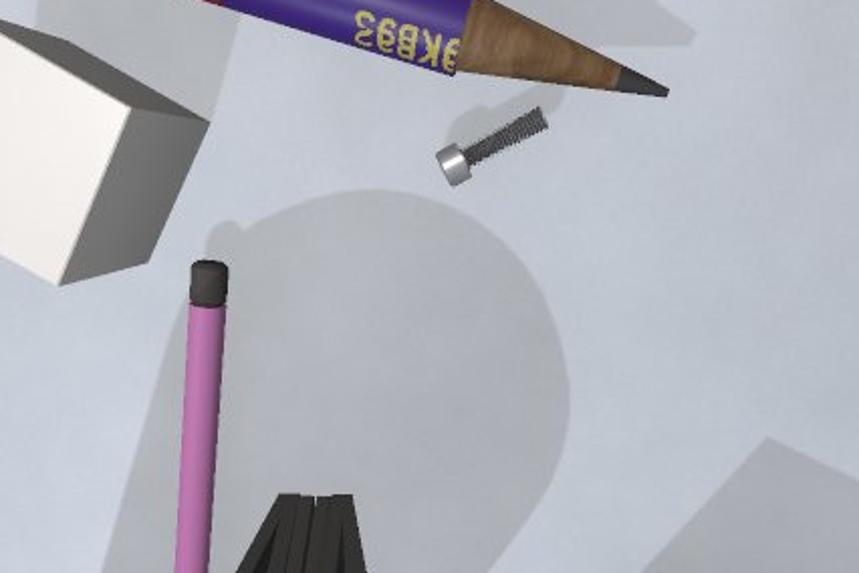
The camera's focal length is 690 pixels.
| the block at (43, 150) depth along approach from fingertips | 0.047 metres. |
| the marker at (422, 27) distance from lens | 0.124 metres. |
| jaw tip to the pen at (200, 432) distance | 0.067 metres. |
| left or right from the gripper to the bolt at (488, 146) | Right. |
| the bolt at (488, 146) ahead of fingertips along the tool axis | 0.068 metres. |
